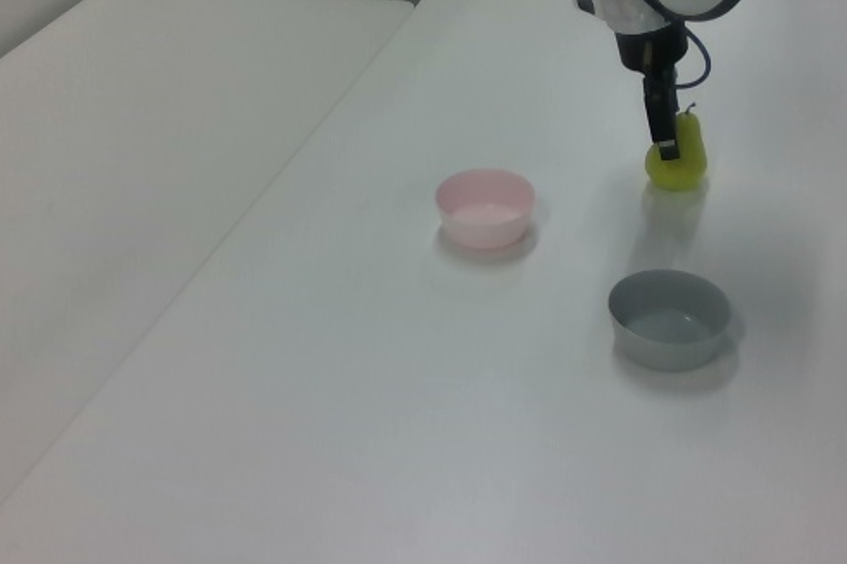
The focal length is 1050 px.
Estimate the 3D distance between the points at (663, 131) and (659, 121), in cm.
2.2
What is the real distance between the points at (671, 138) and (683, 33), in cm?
11.5
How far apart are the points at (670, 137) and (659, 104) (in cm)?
4.3
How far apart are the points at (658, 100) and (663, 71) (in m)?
0.04
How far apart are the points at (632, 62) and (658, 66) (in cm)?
2.9
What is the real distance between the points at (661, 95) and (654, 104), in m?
0.01
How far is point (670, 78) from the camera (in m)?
1.18
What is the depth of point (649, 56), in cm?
114.4
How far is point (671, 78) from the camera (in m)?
1.18
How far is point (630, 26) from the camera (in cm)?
111.9
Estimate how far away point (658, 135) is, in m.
1.17
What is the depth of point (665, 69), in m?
1.15
